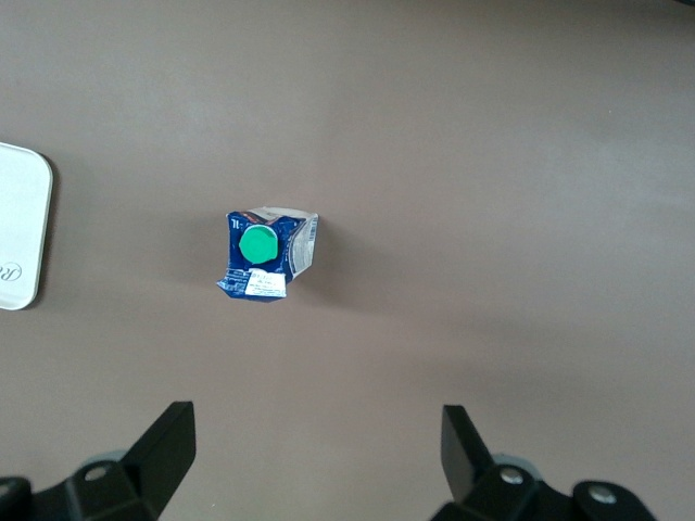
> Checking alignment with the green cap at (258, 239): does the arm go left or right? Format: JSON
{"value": "left"}
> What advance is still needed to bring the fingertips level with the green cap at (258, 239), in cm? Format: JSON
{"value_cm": 21.2}
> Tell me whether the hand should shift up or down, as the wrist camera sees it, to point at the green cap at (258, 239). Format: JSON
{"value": "up"}
